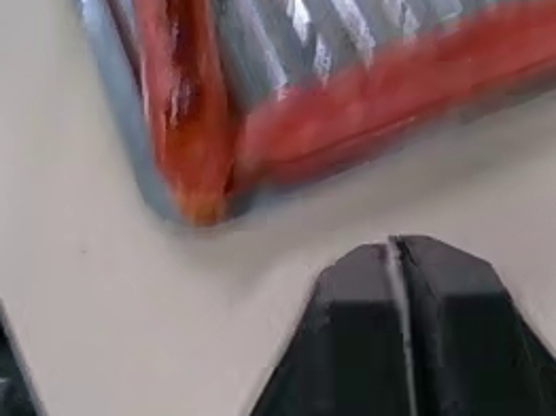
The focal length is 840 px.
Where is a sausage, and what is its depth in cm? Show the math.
Pixel: (315, 128)
Opposite edges: (417, 39), (447, 110)
Span in pixels = √((447 − 417)² + (110 − 39)²) = 77 px
Physical span ≈ 2.2 cm
Depth = focal length × physical span / span in pixels = 840 × 2.2 / 77 = 24.0 cm
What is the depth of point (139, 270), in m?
0.25
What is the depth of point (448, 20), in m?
0.25
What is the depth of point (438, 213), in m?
0.24
